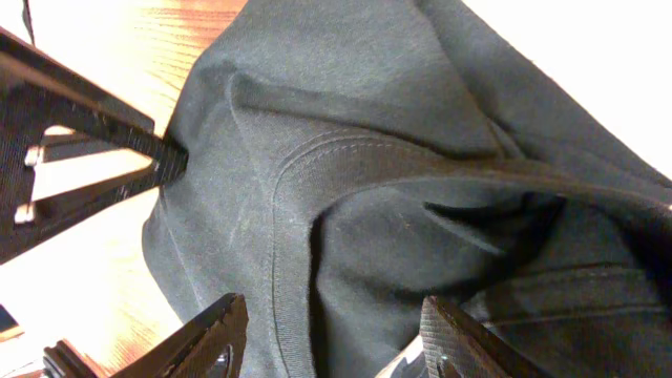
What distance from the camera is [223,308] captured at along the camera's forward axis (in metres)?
0.08

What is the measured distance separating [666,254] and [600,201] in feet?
0.09

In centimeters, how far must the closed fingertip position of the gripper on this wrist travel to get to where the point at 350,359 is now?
9.8

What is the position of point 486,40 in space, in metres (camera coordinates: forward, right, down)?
(0.146, 0.066, -0.064)

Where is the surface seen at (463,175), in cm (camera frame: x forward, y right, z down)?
(12.6, 4.8, -0.4)

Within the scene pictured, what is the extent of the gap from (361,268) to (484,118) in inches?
3.35

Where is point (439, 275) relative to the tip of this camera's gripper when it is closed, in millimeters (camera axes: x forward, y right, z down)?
(55, 47, 4)

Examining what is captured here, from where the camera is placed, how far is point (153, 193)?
277mm

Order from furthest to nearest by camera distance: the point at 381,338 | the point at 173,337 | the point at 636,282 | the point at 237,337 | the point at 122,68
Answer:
the point at 122,68 > the point at 381,338 > the point at 636,282 > the point at 237,337 > the point at 173,337

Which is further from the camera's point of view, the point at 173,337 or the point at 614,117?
the point at 614,117

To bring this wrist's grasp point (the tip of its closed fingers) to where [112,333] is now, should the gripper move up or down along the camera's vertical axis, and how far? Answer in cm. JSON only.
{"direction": "down", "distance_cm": 11.8}

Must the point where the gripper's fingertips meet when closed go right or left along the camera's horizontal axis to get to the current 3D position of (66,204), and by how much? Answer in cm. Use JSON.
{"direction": "left", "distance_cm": 10.0}

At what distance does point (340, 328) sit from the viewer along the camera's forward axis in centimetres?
17.0

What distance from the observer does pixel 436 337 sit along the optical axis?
8.4 cm

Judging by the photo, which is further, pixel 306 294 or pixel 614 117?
pixel 306 294

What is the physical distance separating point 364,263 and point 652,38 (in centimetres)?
14.0

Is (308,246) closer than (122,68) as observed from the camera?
Yes

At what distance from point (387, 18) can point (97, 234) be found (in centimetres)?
34.1

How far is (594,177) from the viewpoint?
0.13 metres

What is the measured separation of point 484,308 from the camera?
0.14 meters

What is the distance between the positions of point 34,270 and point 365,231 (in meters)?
0.48

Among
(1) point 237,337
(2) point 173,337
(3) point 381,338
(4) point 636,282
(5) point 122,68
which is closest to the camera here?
(2) point 173,337

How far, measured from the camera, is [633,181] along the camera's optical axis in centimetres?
12.8

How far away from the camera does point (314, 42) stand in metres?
0.15

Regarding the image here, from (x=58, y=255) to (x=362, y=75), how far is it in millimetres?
421

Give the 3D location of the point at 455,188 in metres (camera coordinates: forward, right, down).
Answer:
(0.135, 0.048, 0.000)

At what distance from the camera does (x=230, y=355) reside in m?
0.09
